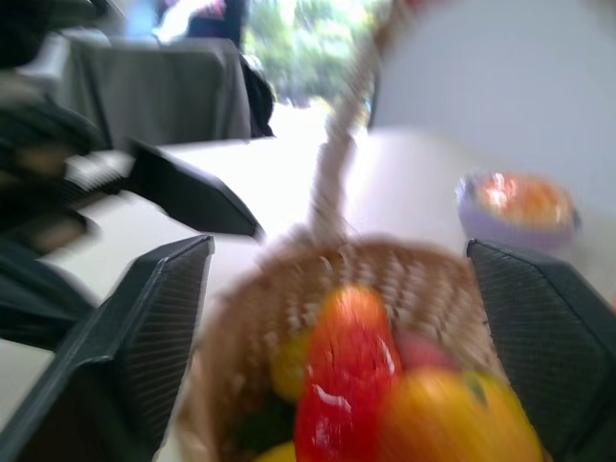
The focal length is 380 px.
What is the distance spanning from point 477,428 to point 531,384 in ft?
0.249

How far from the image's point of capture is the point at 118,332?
58mm

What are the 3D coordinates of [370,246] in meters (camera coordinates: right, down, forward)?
(0.041, 0.010, 0.231)

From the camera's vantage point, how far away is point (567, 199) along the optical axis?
1.299 ft

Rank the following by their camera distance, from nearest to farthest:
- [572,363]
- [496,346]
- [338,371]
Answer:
[572,363], [496,346], [338,371]

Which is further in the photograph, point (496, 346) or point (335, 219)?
point (335, 219)

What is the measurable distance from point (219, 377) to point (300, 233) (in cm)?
9.0

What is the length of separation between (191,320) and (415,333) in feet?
0.593

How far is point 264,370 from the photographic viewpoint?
0.726 ft

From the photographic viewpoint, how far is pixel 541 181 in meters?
0.408

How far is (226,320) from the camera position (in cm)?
18.5

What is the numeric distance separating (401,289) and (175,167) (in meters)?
0.159

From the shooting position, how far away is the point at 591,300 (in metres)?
0.066

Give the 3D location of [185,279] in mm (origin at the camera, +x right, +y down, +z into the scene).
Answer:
(-25, 11, 82)

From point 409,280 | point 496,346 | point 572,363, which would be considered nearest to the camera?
point 572,363

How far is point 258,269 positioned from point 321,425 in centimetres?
8.3

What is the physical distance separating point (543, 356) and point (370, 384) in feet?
0.333

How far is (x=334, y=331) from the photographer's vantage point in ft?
0.602

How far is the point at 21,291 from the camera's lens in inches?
4.00

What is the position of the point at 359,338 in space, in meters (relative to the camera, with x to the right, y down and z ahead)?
(0.027, 0.051, 0.180)

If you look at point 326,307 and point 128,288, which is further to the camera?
point 326,307

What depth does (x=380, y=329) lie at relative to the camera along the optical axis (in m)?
0.189

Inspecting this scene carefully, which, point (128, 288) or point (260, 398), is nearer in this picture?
point (128, 288)
